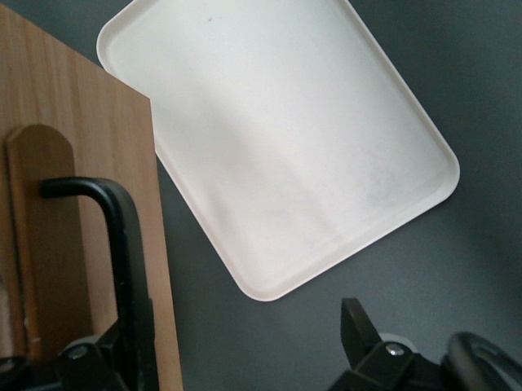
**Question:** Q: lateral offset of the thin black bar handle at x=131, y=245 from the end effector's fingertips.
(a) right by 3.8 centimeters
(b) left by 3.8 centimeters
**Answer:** b

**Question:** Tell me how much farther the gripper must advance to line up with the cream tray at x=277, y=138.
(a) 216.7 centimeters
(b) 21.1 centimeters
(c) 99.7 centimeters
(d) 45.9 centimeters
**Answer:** b

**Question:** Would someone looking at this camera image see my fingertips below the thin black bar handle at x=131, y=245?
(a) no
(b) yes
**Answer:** b

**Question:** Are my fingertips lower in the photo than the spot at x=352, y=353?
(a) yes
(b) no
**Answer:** b

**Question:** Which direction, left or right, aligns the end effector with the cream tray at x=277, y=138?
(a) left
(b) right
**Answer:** b

